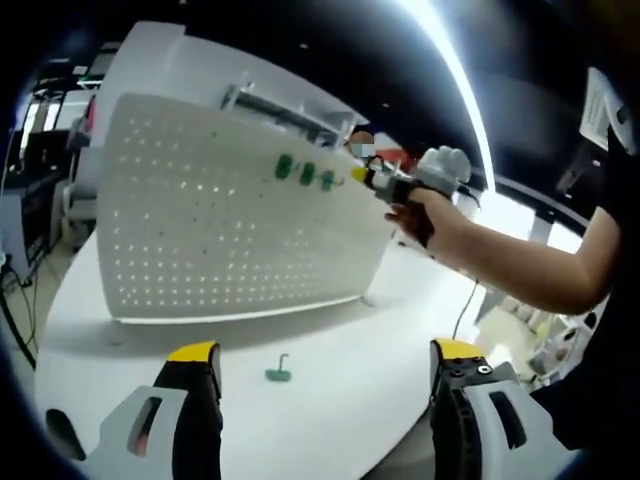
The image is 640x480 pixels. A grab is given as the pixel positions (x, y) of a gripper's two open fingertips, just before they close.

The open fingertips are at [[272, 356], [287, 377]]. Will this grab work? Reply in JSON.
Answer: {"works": true}

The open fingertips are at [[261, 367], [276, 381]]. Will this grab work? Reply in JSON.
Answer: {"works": false, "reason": "misses"}

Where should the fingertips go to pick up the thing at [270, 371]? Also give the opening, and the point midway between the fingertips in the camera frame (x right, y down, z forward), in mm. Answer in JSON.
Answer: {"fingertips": [[273, 355], [285, 378]], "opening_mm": 54, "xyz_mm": [-75, 208, 316]}

